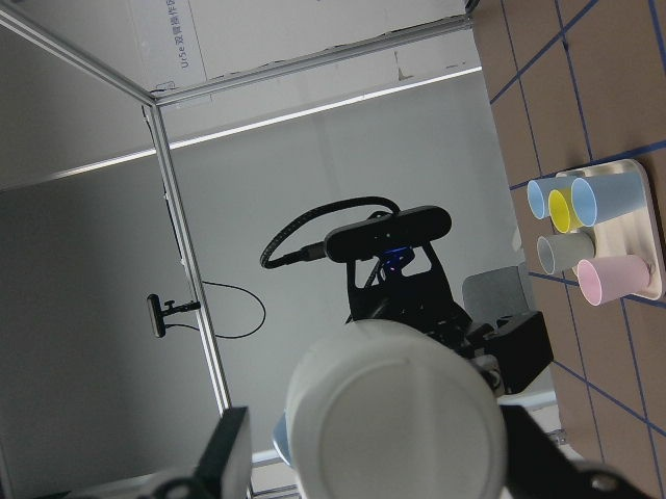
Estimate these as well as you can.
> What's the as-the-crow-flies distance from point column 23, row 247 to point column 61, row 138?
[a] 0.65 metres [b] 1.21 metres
[a] 0.65 metres
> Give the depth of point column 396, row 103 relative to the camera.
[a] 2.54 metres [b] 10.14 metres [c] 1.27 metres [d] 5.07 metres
[a] 2.54 metres
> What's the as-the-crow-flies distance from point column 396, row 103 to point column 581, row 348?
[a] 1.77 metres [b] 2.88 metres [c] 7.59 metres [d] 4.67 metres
[a] 1.77 metres
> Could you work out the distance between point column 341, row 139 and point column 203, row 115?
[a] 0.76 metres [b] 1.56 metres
[a] 0.76 metres
